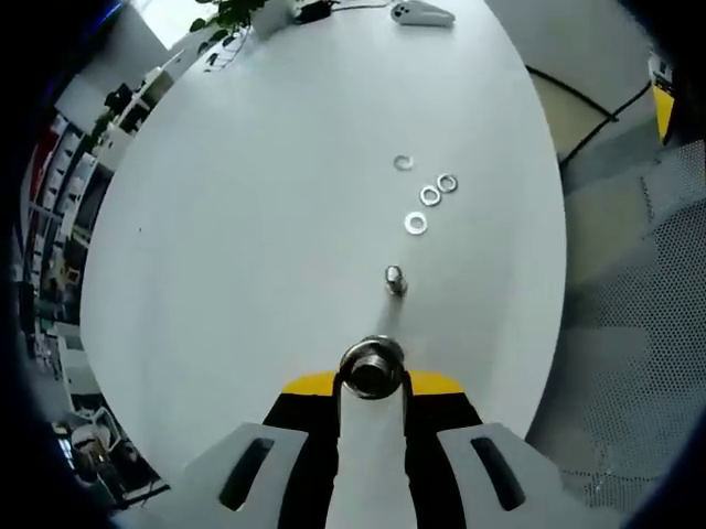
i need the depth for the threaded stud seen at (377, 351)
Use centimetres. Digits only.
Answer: 12.9
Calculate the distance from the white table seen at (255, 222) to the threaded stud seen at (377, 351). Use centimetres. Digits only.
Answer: 17.8
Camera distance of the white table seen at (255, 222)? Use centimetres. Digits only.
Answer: 21.8
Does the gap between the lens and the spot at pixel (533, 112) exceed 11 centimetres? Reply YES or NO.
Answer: YES
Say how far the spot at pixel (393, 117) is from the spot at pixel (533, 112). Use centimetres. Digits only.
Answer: 19.7
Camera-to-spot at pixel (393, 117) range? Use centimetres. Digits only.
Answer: 22.0
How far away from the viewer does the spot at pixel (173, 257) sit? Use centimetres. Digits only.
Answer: 23.3
